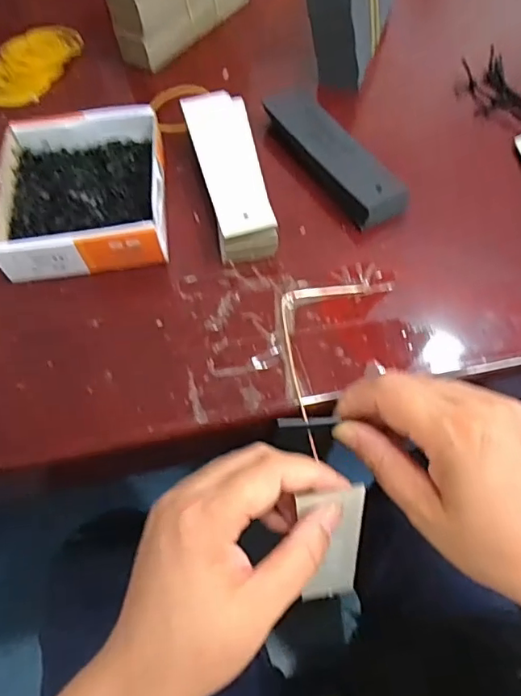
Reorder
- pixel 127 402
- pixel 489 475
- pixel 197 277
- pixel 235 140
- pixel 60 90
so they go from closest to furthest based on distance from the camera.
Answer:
pixel 489 475 < pixel 127 402 < pixel 197 277 < pixel 235 140 < pixel 60 90

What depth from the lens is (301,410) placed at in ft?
0.93

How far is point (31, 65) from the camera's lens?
44.3cm

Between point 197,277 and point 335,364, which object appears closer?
point 335,364

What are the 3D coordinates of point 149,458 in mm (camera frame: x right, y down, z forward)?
(-58, 58, 287)

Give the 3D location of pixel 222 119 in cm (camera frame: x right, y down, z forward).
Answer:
(-2.5, -15.5, 37.3)

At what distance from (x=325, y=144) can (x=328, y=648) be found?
0.45m

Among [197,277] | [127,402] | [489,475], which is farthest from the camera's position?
[197,277]

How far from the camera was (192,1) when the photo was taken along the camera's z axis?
0.44m

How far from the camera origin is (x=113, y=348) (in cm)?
31.0

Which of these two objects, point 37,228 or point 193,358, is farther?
point 37,228

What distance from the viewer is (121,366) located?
11.96 inches

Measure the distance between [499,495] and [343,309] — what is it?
133mm

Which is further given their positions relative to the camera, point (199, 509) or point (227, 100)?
point (227, 100)

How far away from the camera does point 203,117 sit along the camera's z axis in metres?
0.37

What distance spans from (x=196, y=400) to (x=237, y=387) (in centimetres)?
2.3

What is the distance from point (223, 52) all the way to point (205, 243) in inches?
8.07

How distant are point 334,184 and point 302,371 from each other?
0.13m

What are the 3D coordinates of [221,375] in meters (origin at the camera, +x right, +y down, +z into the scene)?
(-0.021, 0.015, 0.297)

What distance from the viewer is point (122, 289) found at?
0.33m

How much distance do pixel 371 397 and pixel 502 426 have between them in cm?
5.6

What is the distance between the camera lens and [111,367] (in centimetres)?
30.3

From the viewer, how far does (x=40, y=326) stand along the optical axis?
12.55 inches
